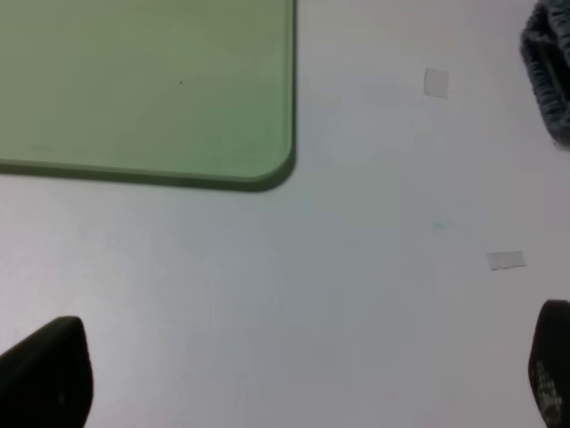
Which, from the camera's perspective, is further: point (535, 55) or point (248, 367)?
point (535, 55)

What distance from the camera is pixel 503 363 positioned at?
1.176 feet

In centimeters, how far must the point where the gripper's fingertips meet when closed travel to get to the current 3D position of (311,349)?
23.2

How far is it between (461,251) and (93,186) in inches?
10.59

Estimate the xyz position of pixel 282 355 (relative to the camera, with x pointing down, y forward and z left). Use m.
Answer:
(0.088, 0.344, 0.004)

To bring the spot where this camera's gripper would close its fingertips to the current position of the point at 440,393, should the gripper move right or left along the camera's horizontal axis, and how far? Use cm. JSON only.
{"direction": "right", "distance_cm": 9.2}

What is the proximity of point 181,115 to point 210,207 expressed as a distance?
83 millimetres

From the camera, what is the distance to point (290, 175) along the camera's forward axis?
0.411 m

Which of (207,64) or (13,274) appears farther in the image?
(207,64)

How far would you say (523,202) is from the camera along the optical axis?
42.0 centimetres

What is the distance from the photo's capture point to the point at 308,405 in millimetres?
332

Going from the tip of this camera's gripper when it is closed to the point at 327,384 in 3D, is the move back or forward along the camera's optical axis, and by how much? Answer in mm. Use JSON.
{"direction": "forward", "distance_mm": 215}

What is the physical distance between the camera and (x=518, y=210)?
16.37 inches

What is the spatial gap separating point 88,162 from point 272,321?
6.89 inches

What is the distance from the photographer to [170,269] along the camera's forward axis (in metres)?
0.363

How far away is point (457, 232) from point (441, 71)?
15.8 cm

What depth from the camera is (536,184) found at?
1.407ft

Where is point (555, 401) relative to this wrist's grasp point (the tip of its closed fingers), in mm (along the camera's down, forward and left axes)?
(8, -12, -51)

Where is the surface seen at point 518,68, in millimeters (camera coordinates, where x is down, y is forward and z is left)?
(-133, 489, -205)

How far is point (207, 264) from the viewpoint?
1.209 feet

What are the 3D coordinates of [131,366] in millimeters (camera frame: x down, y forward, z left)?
(90, 330, 96)

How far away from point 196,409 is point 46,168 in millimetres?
199

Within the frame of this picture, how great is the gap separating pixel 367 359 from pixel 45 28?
0.361 metres

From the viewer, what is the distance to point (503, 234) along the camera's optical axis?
0.405 meters
